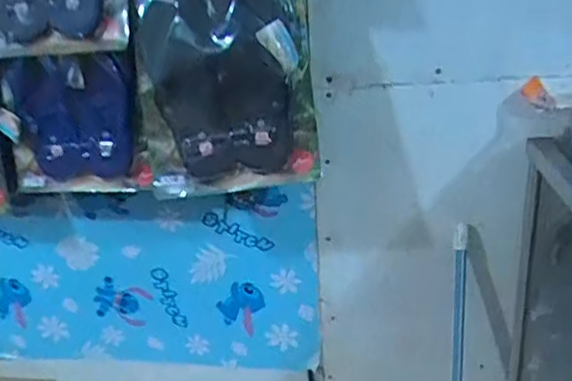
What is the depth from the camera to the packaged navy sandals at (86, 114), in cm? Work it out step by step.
Edges: (2, 100), (135, 100)
Real size across the line of sight ≈ 20.0 cm
Size in the image = 135 − 2 = 133 px
Focal length ≈ 620 px
Distance from the camera = focal length × real size ÷ size in the image = 620 × 20.0 ÷ 133 = 93.2 cm
